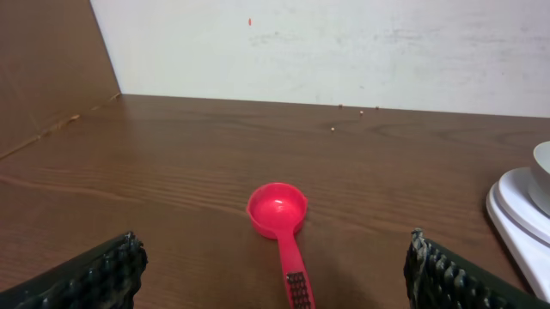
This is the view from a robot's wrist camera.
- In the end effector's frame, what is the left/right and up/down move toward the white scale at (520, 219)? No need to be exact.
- It's 24cm right and 11cm down in the gripper's frame.
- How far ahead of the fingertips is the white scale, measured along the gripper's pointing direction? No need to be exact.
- 15cm or so.
